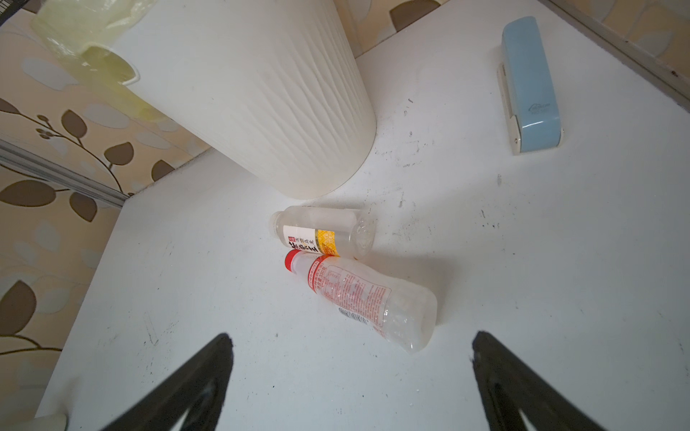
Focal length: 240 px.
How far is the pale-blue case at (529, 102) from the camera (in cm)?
27.3
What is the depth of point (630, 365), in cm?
18.1
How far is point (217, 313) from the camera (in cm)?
38.5
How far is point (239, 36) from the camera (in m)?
0.198
